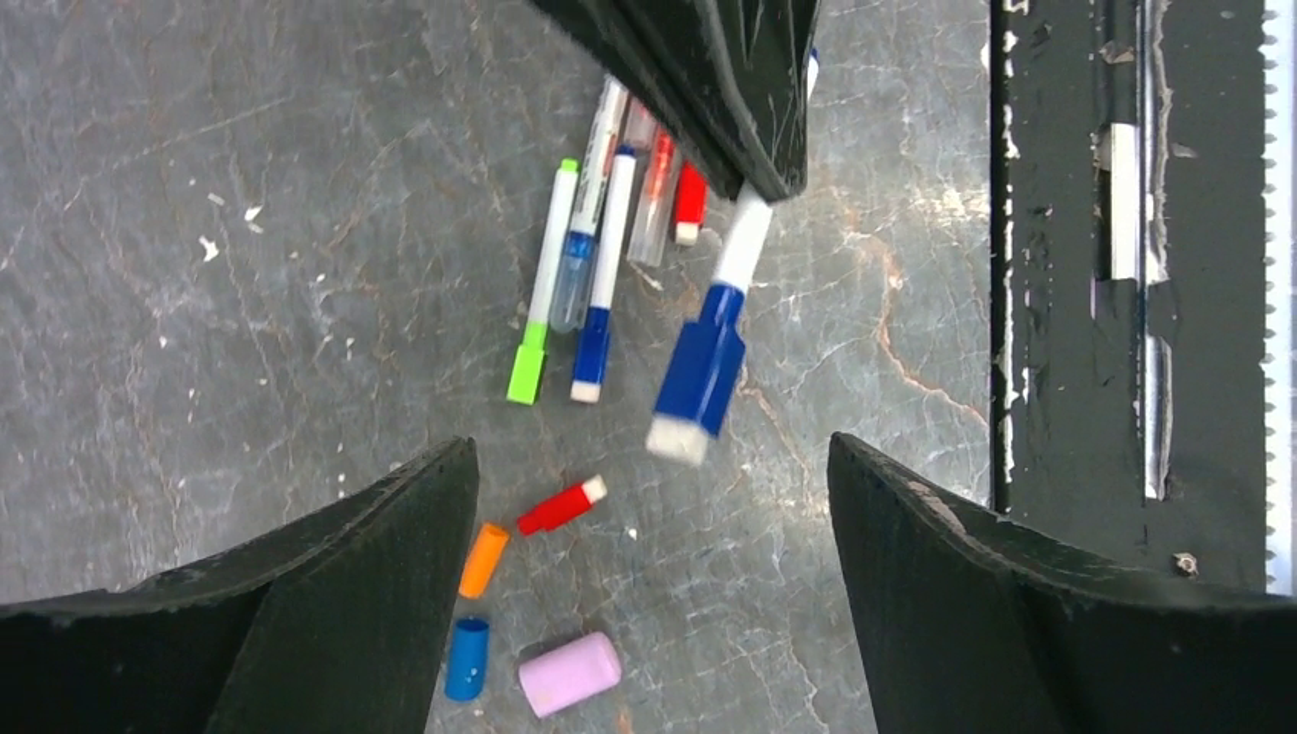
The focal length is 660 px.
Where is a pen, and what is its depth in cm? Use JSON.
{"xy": [528, 360], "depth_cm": 28.1}
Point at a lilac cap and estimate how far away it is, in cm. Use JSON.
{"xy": [574, 672], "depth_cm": 27.7}
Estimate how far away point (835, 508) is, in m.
0.143
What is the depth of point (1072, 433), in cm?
29.2
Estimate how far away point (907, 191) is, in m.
0.293
